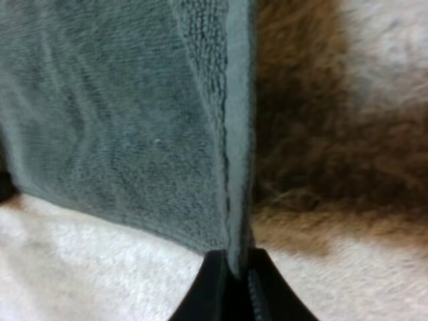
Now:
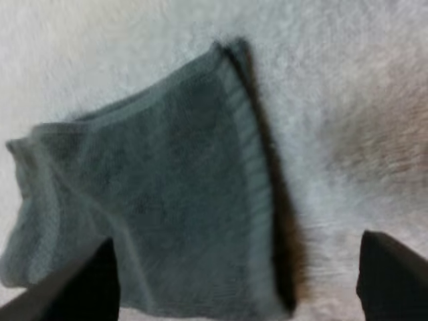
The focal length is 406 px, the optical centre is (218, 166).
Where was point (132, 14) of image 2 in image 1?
out of view
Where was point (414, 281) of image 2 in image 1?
on the gripper
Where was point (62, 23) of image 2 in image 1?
out of view
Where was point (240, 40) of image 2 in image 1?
out of view
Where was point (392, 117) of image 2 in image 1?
out of view
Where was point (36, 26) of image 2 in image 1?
out of view
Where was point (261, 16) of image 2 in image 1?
out of view
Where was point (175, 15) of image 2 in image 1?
out of view
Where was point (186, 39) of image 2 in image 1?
out of view
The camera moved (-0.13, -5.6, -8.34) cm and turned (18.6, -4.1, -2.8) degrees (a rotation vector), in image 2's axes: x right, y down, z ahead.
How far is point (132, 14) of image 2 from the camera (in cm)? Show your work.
In image 1: out of view, so can't triangulate
Estimated depth ≈ 29.4 cm
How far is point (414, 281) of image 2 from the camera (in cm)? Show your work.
In image 1: it moves with the camera, so can't triangulate
Estimated depth ≈ 8.4 cm
